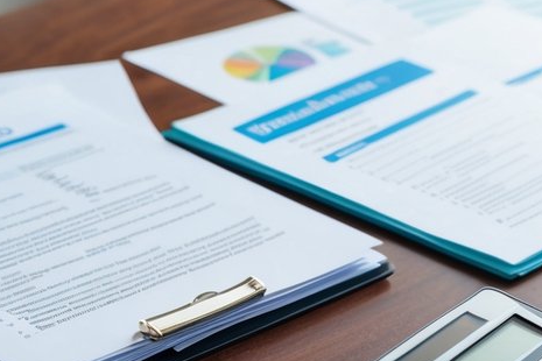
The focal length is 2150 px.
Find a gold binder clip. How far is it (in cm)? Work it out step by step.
Position in the image: (201, 309)
Edge pixels: (141, 333), (264, 285)
Size in the image = √((264 − 141)² + (333 − 285)²) = 132 px
Actual size ≈ 6.0 cm
Distance = focal length × actual size ÷ size in the image = 2150 × 6.0 ÷ 132 = 97.7 cm
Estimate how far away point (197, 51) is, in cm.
126.9
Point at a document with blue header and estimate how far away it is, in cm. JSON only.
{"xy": [494, 134], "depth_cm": 116.0}
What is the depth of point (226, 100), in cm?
120.2
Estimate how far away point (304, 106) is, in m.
1.191
